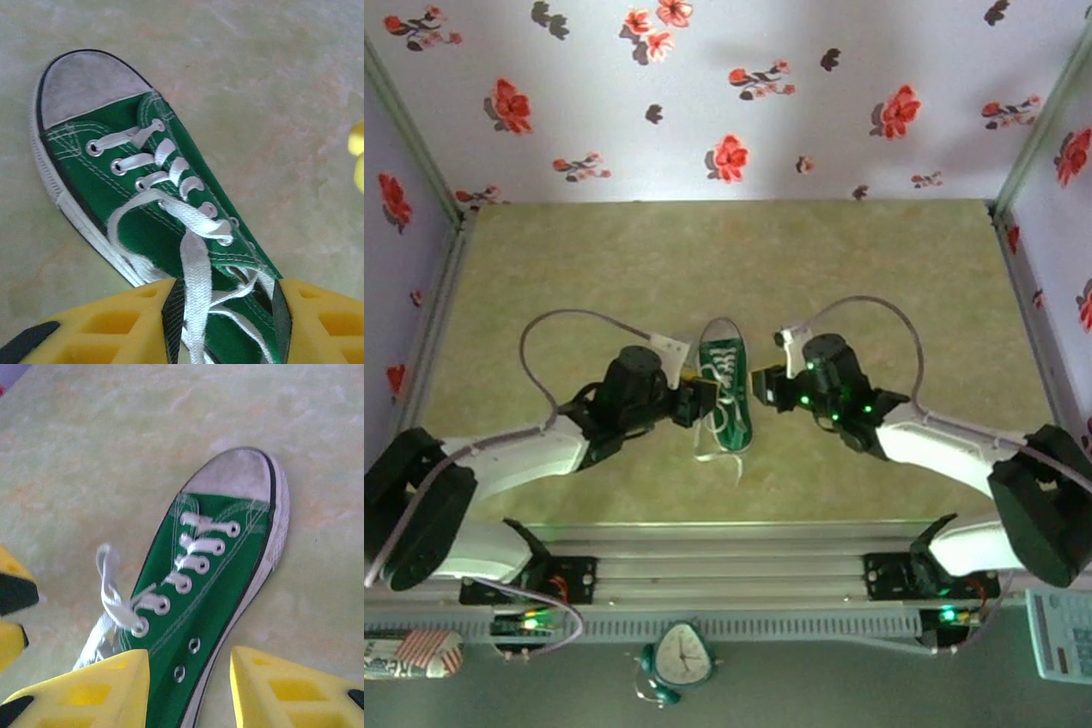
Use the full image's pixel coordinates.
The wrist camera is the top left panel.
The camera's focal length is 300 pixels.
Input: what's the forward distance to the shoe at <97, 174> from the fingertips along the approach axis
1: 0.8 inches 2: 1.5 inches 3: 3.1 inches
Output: 3: 3.1 inches
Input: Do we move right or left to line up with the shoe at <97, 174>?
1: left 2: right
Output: 1: left
